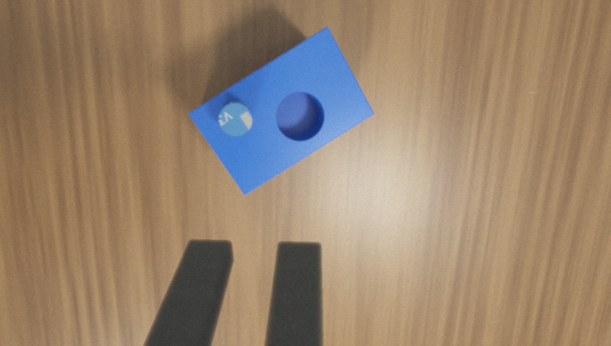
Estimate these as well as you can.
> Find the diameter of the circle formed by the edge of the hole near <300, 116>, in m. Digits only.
0.02
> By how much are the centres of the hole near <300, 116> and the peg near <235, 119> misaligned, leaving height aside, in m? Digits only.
0.03
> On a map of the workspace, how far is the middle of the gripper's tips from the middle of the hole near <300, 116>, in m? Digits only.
0.03
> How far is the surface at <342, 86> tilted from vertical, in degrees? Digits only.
90
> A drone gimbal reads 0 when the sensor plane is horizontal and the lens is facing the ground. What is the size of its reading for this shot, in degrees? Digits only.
16
